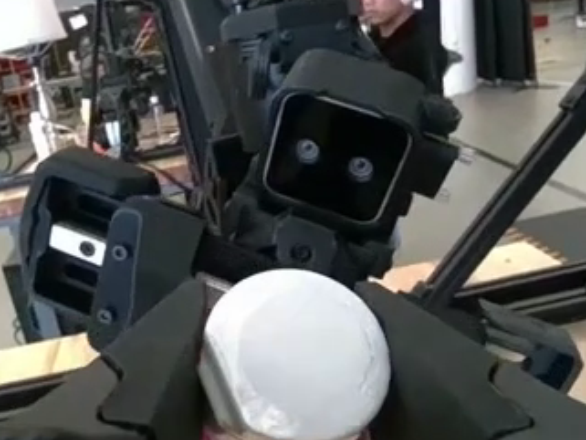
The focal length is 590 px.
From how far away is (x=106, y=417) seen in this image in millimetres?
60

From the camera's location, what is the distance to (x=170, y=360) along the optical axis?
0.074m

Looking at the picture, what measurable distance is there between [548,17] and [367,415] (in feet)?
18.688

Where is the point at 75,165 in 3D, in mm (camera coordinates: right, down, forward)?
(-74, -19, 193)

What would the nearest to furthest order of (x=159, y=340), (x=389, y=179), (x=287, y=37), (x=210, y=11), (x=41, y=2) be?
(x=159, y=340)
(x=389, y=179)
(x=287, y=37)
(x=210, y=11)
(x=41, y=2)

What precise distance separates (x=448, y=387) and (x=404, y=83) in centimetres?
14.8

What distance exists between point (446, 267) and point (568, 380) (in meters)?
0.350

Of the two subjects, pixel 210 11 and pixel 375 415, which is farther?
pixel 210 11

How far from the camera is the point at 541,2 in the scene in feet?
16.592

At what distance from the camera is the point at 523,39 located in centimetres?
494.1

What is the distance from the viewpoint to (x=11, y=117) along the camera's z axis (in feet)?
14.990

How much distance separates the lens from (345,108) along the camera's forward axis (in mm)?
190

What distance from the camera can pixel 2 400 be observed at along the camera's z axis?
0.527 metres

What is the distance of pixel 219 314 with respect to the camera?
0.293ft

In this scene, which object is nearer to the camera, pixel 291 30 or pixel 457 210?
pixel 291 30

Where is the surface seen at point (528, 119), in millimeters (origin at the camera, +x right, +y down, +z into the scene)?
(1645, -709, 4352)

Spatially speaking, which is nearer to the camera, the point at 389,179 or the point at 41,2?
the point at 389,179

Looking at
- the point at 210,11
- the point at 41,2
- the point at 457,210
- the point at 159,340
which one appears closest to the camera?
the point at 159,340

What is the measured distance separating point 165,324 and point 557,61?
18.885 feet

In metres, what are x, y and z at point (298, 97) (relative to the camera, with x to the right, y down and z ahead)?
(0.001, -0.039, 0.192)

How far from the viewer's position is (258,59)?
0.249 meters

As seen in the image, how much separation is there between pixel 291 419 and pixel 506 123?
4561mm

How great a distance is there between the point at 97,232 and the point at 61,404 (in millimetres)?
149
